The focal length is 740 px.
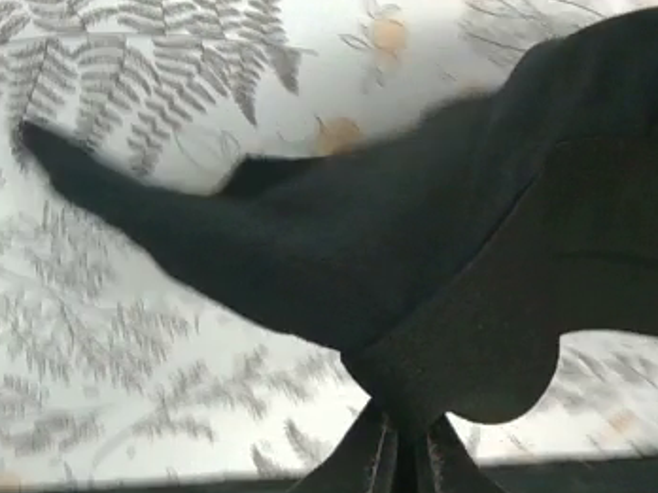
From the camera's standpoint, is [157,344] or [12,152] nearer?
[12,152]

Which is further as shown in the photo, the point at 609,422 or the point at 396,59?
the point at 609,422

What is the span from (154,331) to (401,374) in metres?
0.196

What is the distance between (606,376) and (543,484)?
0.069m

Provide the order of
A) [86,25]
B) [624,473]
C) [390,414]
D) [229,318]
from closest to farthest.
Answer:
[390,414] < [86,25] < [229,318] < [624,473]

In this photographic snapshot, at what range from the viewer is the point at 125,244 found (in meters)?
0.290

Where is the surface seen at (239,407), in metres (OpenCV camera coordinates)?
(-0.039, 0.070, 0.324)

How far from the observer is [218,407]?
0.322 m

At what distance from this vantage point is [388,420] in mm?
126

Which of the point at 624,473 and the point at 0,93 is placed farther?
the point at 624,473

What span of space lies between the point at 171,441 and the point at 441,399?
0.219 metres

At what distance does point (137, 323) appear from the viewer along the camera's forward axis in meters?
0.302

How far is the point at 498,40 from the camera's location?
296mm

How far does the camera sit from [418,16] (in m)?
0.286

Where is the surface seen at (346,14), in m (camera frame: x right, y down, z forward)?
(0.007, -0.084, 0.281)

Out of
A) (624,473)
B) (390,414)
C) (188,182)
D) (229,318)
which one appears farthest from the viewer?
(624,473)

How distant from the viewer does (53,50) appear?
0.867 feet

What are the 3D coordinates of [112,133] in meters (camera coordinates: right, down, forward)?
(-0.075, -0.039, 0.277)

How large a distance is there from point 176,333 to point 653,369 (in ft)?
0.797

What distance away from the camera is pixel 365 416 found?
0.129 meters

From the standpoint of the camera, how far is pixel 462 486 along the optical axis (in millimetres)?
93

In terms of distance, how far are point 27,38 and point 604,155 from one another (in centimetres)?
18.9

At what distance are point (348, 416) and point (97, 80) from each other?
0.174 metres
